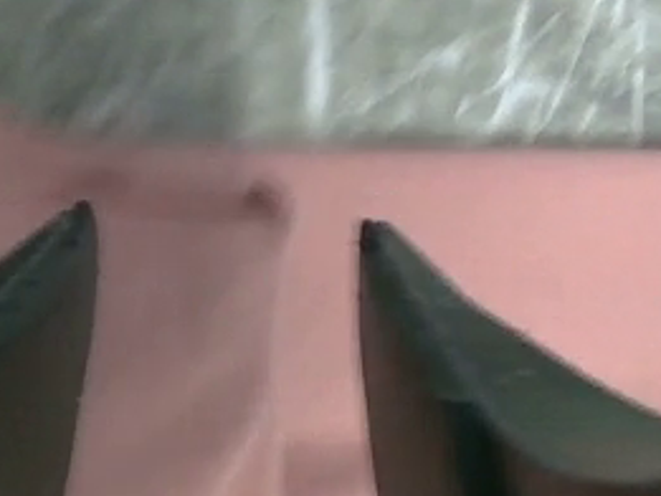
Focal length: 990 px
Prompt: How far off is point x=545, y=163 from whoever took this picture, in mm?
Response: about 271 millimetres

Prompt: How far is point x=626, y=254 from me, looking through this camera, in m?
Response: about 0.300 metres

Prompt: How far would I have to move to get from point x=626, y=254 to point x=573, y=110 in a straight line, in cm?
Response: about 5.0 centimetres

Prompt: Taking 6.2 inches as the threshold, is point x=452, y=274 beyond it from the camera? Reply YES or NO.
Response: YES

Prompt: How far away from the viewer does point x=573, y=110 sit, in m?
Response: about 0.278 metres

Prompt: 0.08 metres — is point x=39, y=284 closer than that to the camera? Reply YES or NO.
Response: NO

